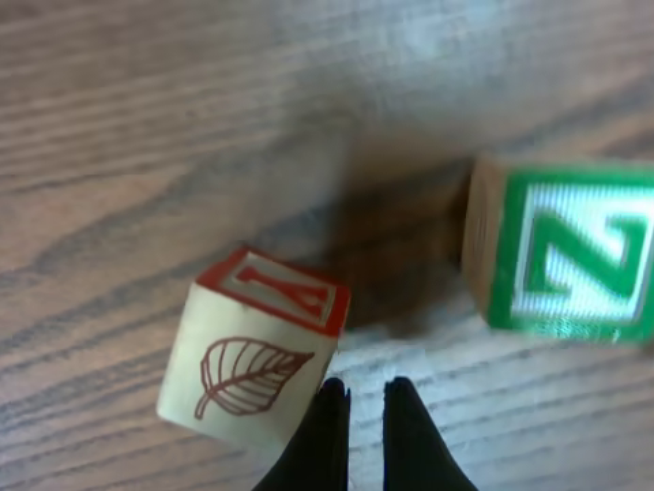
**Question:** Is point (x=109, y=318) further away from the camera than point (x=256, y=307)? Answer yes or no.
**Answer:** yes

**Question:** How far is point (x=196, y=135) from me, looking through this camera in cm? Leave out the unit.
**Answer:** 10.7

**Question:** How much distance separates the camera from point (x=517, y=100) in cm? Leave out the unit.
**Answer:** 9.5

**Question:** What's the depth of point (x=631, y=433) in this frame in cm? Leave out the unit.
**Answer:** 11.0

**Question:** What's the distance to point (x=57, y=201) from the camera position in cm? Leave out the unit.
**Answer:** 11.6

